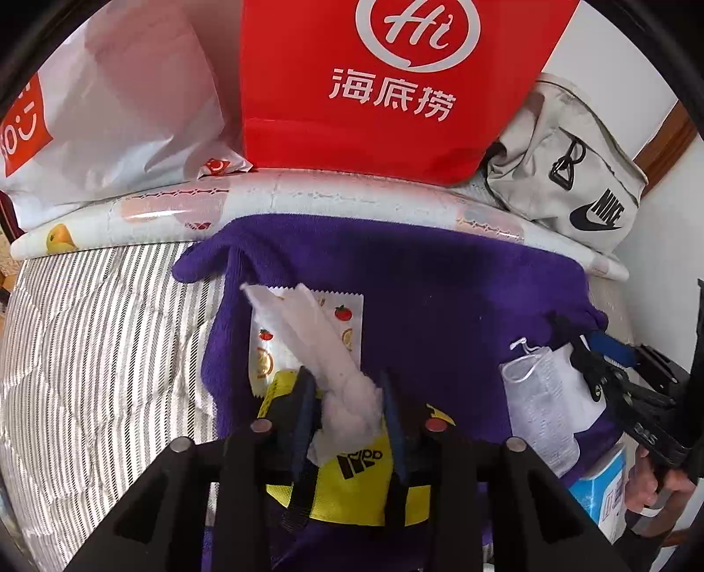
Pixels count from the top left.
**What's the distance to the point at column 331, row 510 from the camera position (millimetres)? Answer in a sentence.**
I'd estimate 95 mm.

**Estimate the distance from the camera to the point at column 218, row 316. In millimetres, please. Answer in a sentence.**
The depth is 124 mm.

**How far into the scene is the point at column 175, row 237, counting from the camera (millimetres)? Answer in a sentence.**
It's 154 mm away.

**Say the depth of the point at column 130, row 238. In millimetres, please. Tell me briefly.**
Maybe 142 mm.

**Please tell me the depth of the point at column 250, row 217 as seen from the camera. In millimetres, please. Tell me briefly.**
143 mm.

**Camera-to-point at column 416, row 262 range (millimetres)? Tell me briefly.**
Roughly 181 mm.

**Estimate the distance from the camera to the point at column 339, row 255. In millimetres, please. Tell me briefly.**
162 mm, roughly.

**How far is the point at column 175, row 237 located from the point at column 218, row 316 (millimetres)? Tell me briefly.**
About 80 mm, straight-line.

